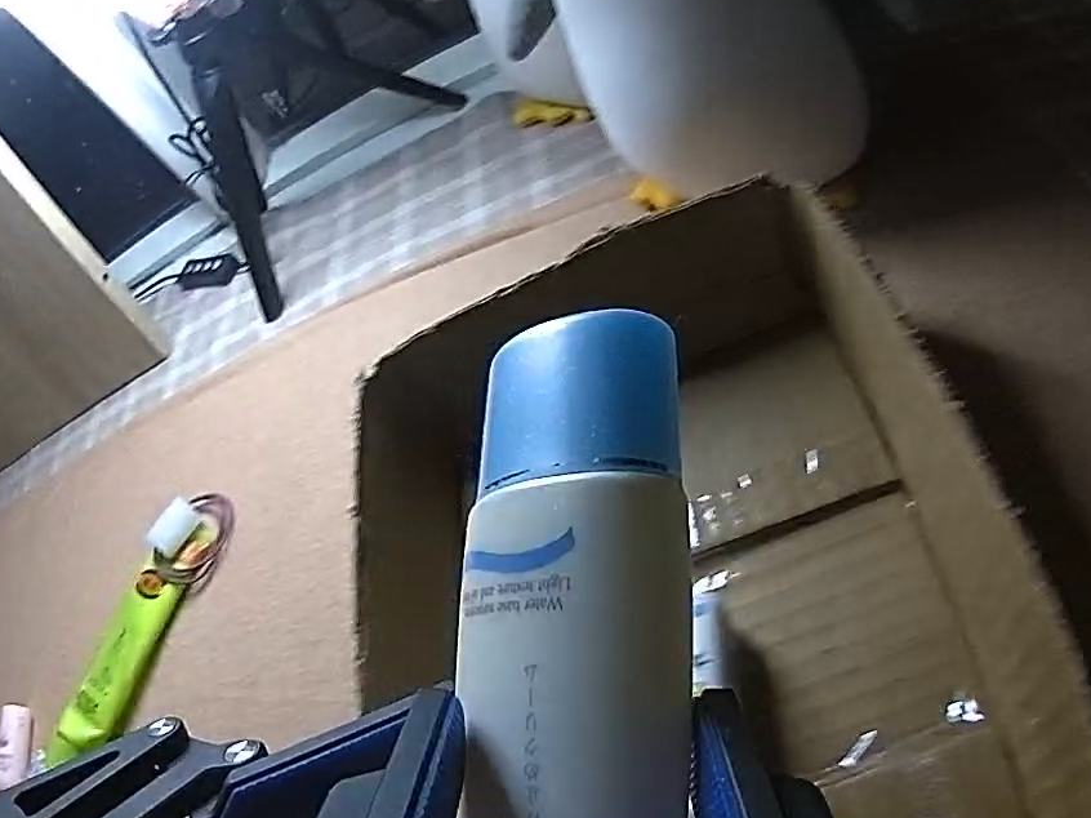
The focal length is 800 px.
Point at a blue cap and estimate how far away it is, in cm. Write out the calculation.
Position in the image: (580, 400)
Edges: (483, 410), (679, 391)
Size in the image = √((679 − 483)² + (410 − 391)²) = 197 px
True size ≈ 3.1 cm
Distance = focal length × true size ÷ size in the image = 800 × 3.1 ÷ 197 = 12.6 cm
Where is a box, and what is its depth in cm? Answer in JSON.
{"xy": [364, 518], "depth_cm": 24.6}
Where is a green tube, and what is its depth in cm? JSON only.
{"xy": [121, 656], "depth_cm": 35.7}
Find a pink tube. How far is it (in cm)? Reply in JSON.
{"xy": [10, 734], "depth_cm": 37.4}
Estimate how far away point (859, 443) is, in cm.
24.3
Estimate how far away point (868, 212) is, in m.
0.292
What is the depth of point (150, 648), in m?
0.359
